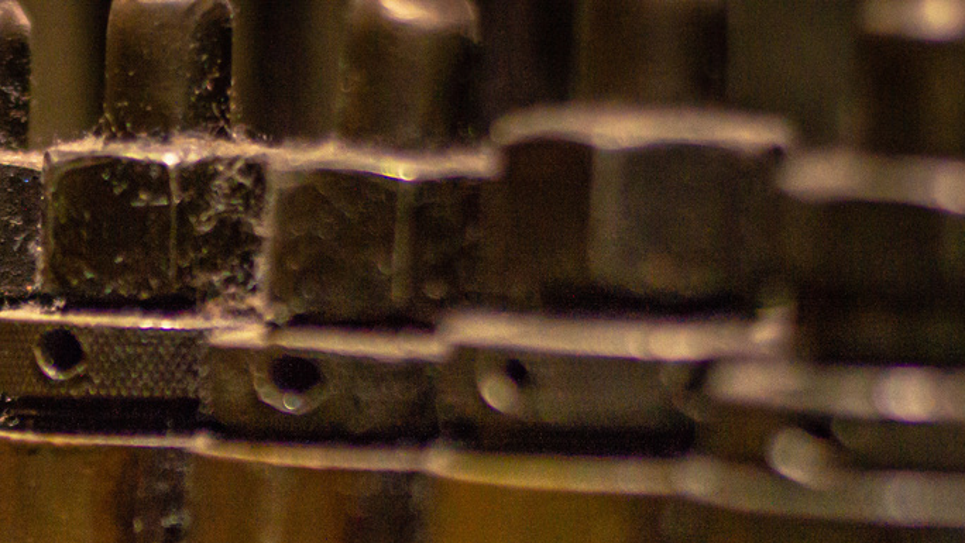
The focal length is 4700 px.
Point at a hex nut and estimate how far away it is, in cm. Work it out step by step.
Location: (635, 206)
Edges: (488, 213), (772, 200)
Span in the image = sqrt((772 - 488)**2 + (213 - 200)**2) = 284 px
Actual span ~ 2.4 cm
Depth = focal length * actual span / span in the image = 4700 * 2.4 / 284 = 39.7 cm
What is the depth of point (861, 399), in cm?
38.5
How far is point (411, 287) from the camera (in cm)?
43.0
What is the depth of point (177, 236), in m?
0.444
